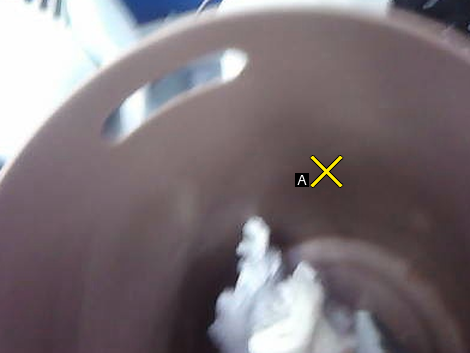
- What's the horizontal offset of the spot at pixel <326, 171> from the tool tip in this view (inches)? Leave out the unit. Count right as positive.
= 2.5
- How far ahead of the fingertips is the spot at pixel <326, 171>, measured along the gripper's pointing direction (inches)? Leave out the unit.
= 6.4
